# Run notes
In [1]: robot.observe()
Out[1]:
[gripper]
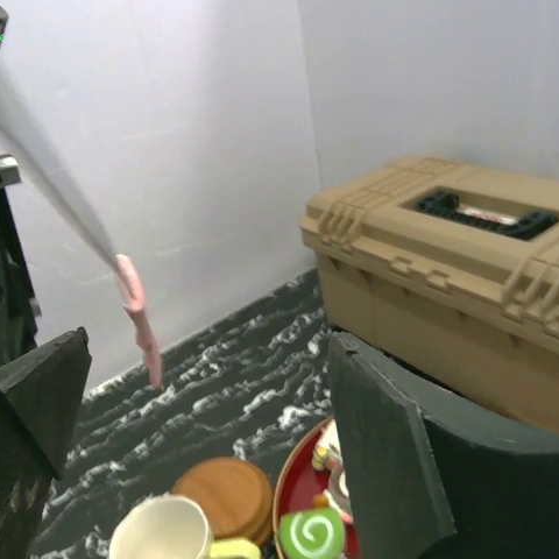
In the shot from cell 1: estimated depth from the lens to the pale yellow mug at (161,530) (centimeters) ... 42.2
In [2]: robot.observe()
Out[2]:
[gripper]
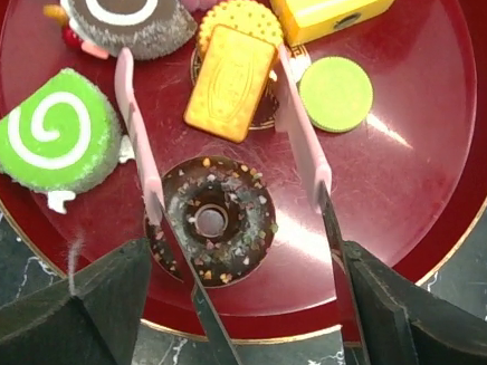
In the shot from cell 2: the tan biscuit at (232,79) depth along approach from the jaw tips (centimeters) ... 12.9
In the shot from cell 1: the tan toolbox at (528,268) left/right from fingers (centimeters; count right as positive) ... +28.0
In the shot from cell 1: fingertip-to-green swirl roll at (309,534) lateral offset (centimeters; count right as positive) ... +8.0
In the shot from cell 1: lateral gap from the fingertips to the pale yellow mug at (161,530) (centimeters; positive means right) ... -5.0
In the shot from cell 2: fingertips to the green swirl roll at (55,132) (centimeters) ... 13.1
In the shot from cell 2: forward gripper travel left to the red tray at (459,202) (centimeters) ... 9.3
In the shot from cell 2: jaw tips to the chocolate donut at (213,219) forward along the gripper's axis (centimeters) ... 6.4
